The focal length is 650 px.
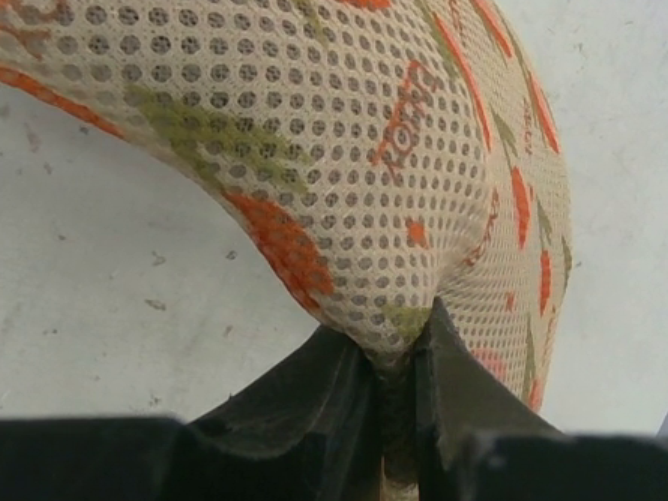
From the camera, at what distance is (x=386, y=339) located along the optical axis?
0.105 metres

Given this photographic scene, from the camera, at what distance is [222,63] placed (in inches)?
3.11

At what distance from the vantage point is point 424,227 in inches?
4.12

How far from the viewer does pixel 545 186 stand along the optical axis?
19.8 cm

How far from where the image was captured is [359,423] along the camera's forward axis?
88 mm

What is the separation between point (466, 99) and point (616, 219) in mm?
425

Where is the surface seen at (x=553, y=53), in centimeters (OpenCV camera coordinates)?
(14.5, -13.0, 41.0)

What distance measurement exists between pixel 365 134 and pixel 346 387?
0.036 meters

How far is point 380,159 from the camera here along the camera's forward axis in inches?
3.75

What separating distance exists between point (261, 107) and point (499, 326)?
0.106 m

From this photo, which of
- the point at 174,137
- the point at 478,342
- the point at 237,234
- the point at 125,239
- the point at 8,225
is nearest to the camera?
the point at 174,137

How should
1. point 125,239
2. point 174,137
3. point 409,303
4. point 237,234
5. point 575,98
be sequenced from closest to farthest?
point 174,137
point 409,303
point 125,239
point 237,234
point 575,98

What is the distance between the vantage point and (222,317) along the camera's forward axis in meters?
0.362

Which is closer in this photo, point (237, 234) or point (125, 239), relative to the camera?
point (125, 239)

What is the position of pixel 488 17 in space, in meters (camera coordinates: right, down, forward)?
(0.044, -0.066, 0.177)

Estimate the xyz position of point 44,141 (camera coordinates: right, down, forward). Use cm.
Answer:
(-12.5, -4.8, 30.0)

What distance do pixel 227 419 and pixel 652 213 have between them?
0.508m

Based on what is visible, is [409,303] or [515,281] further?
[515,281]

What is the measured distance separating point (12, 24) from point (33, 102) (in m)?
0.244

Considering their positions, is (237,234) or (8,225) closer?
(8,225)

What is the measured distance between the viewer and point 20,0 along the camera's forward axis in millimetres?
70

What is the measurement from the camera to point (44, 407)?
1.096ft

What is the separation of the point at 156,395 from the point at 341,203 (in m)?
0.294
